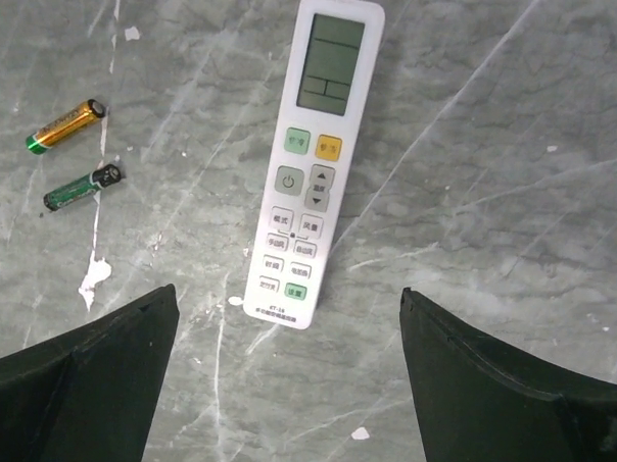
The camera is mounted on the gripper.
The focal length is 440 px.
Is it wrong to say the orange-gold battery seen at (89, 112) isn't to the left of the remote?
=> yes
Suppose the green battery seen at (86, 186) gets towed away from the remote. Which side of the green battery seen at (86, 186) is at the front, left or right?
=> left
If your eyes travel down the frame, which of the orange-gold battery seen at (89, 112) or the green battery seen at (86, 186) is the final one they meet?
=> the green battery
